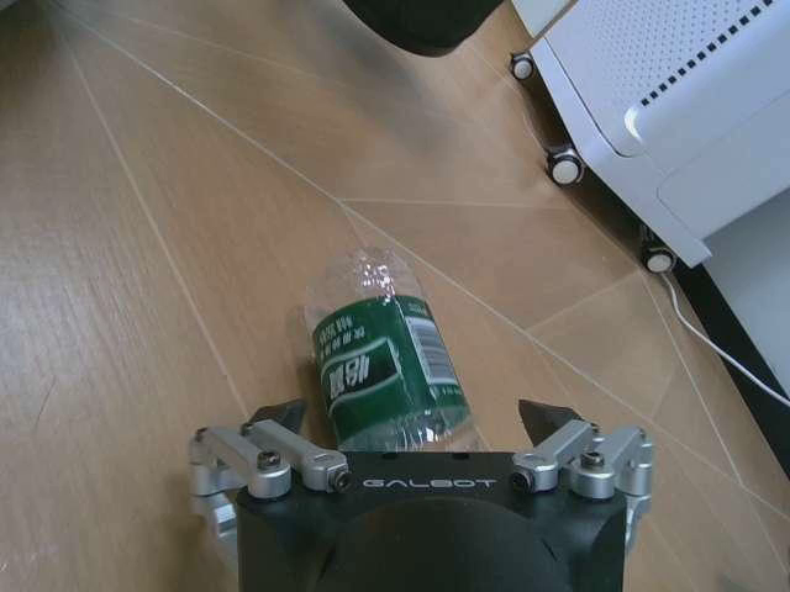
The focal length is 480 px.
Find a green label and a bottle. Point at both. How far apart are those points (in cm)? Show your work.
Green label: pixel (385, 369), depth: about 19.9 cm
Bottle: pixel (393, 395), depth: about 19.4 cm
Offset in the image plane: about 1.0 cm
Depth offset = 19.9 - 19.4 = 0.5 cm
Total distance = sqrt(offset in the image plane^2 + depth offset^2) = sqrt(1.0^2 + 0.5^2) = 1.1 cm
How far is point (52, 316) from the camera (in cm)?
17.7
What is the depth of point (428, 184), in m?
0.456
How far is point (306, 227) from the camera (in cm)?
30.0
